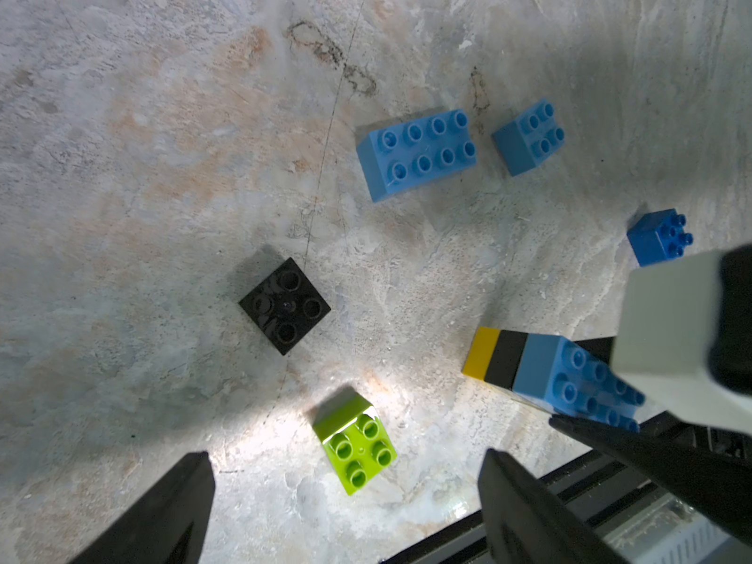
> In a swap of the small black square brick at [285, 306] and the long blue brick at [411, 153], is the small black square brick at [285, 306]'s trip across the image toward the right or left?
right
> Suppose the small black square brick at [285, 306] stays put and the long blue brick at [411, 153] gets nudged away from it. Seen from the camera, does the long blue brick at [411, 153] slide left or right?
right
